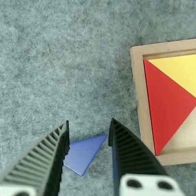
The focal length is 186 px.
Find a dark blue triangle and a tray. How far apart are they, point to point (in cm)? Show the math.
Dark blue triangle: pixel (83, 152), depth ≈ 17.6 cm
Tray: pixel (137, 82), depth ≈ 18.2 cm
Offset in the image plane ≈ 8.5 cm
Depth offset = 18.2 − 17.6 = 0.6 cm
Distance = √(offset in the image plane² + depth offset²) = √(8.5² + 0.6²) = 8.5 cm
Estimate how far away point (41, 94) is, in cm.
18.8
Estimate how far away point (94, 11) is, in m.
0.18
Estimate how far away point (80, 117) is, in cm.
18.7
